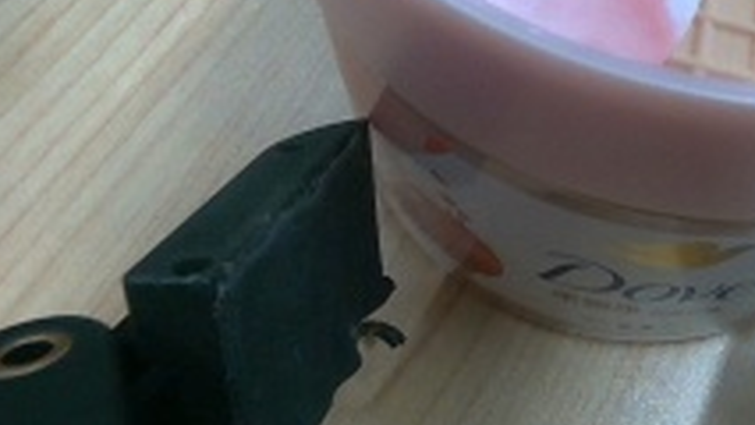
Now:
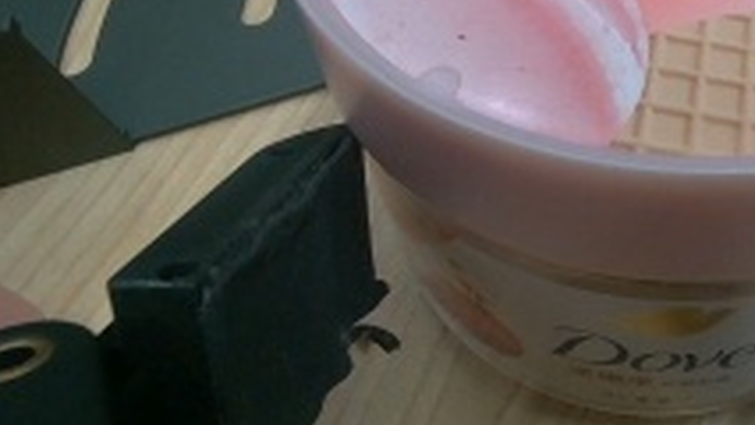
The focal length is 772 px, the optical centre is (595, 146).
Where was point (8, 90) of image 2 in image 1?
out of view
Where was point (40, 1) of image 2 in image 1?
out of view
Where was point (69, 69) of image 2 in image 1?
out of view
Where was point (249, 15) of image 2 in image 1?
out of view
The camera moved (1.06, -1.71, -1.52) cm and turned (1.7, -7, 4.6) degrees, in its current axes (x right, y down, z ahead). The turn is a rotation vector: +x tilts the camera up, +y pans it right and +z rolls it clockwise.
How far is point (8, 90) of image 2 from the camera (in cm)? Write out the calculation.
Same point in image 1: out of view, so can't triangulate
Depth ≈ 13.9 cm
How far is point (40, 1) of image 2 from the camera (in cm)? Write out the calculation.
Same point in image 1: out of view, so can't triangulate
Depth ≈ 18.3 cm
